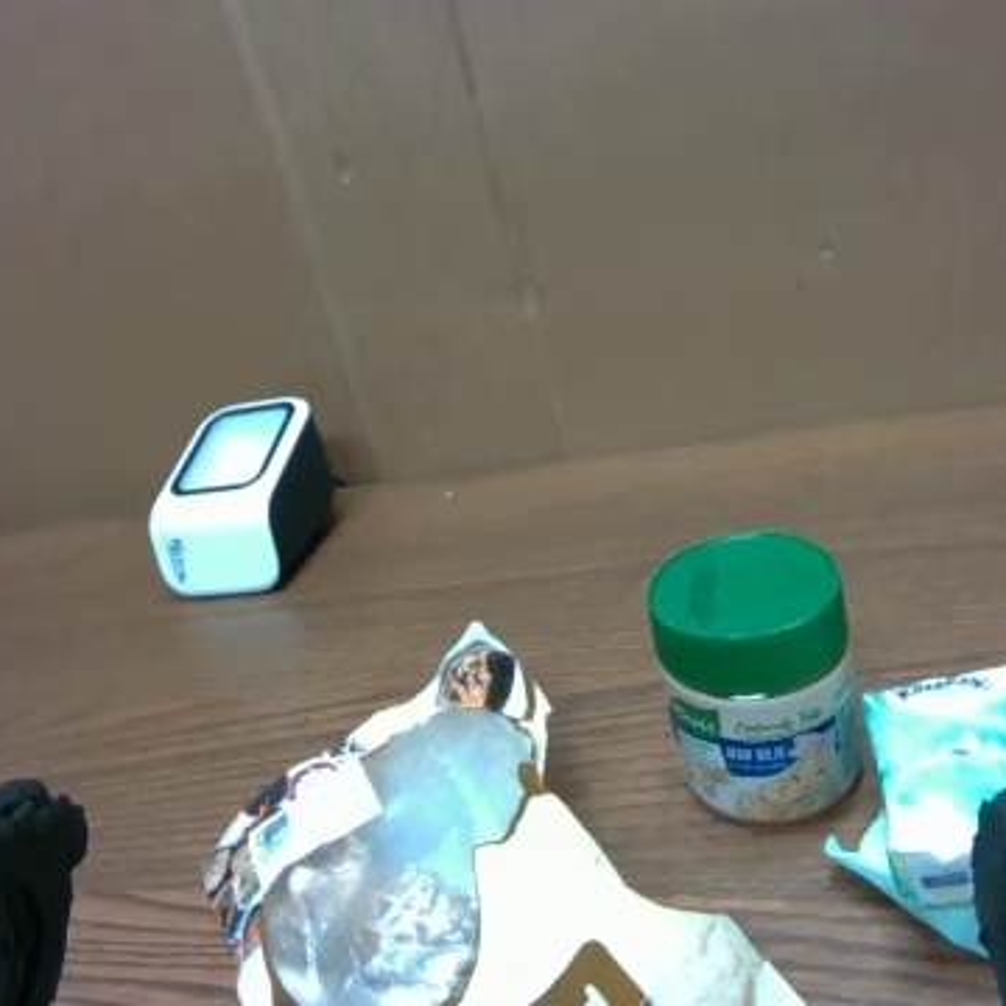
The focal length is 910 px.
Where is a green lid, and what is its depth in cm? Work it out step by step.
Position in the image: (747, 596)
Endpoints: (652, 614), (845, 614)
Span in the image = 845 - 652 = 193 px
True span ≈ 6.2 cm
Distance = focal length × true span / span in the image = 910 × 6.2 / 193 = 29.2 cm
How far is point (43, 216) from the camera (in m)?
0.666
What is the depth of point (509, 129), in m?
0.564
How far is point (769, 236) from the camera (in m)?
0.561
